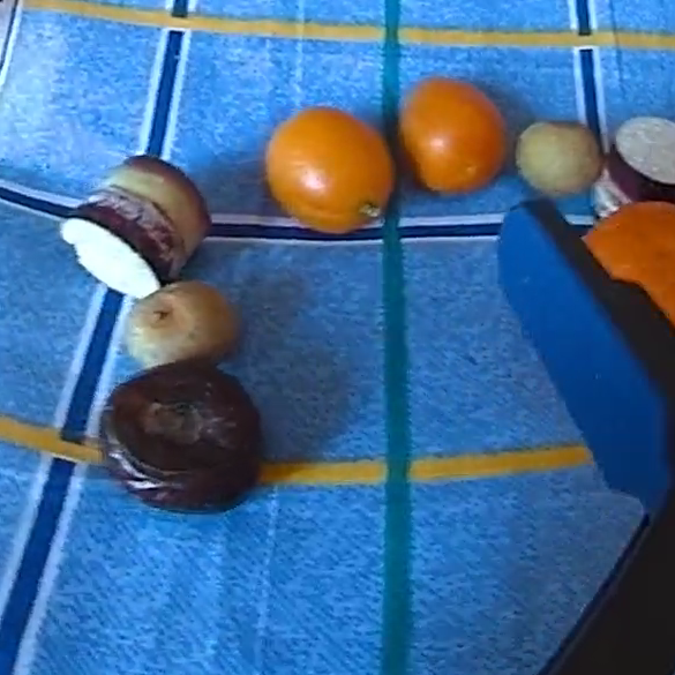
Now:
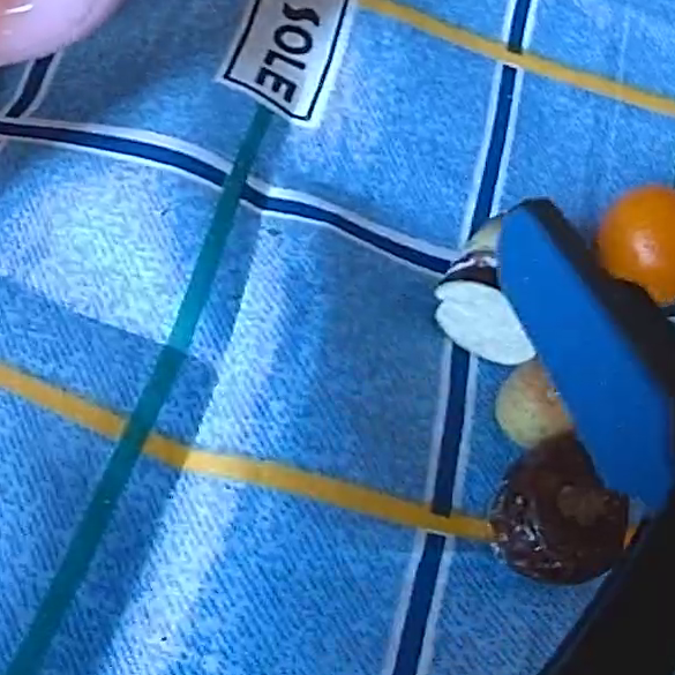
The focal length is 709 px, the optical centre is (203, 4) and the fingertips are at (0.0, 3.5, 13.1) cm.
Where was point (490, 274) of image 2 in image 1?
[86, 208]
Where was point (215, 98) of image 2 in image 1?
out of view
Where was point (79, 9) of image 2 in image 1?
out of view
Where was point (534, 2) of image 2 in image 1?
out of view
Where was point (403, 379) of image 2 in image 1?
[40, 318]
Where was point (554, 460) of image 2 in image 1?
[145, 380]
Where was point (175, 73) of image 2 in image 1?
out of view
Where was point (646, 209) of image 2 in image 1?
[303, 136]
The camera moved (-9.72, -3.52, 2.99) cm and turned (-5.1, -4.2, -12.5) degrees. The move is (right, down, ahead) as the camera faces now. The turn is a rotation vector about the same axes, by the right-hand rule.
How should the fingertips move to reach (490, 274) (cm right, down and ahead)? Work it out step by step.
In image 1: (86, 208)
Lens distortion: too large to triangulate
Estimated depth ≈ 15.4 cm
Right of the camera ≈ 7.0 cm
Down from the camera ≈ 6.6 cm
Offset = (right, down, depth) − fingertips = (7.0, 6.6, 15.4) − (0.0, 3.5, 13.1) = (7.0, 3.1, 2.3) cm
Between the fingers? no
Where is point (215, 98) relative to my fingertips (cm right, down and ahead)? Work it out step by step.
In image 1: out of view, so can't triangulate
Estimated depth ≈ 21.6 cm
Right of the camera = (x − centre x) × depth / focal length = (215 − 203) × 21.6 / 709 = 0.4 cm
Down from the camera = (y − centre y) × depth / focal length = (98 − 4) × 21.6 / 709 = 2.9 cm
Offset = (right, down, depth) − fingertips = (0.4, 2.9, 21.6) − (0.0, 3.5, 13.1) = (0.4, -0.6, 8.5) cm
Between the fingers? no
